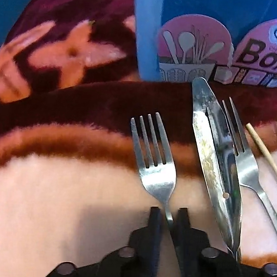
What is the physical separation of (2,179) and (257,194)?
196 mm

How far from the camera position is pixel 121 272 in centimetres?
6.1

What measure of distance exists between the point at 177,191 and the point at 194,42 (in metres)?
0.10

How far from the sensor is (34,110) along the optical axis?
0.16 meters

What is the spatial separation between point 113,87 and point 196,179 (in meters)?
0.10

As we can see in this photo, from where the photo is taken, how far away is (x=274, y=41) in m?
0.11

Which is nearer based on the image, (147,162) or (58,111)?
(147,162)

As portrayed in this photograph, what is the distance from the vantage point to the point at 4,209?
4.89 inches

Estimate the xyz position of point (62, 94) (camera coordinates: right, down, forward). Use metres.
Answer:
(-0.065, -0.038, 0.159)

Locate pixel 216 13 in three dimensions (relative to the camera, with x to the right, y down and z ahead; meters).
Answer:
(0.043, -0.078, 0.099)

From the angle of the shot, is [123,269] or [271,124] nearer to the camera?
[123,269]

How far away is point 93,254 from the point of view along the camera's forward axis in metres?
0.11

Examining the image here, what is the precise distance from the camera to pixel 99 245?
11.3cm

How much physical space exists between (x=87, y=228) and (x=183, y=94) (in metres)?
0.12

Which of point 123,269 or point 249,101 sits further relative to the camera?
point 249,101

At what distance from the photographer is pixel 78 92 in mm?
158

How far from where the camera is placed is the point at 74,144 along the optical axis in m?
0.14
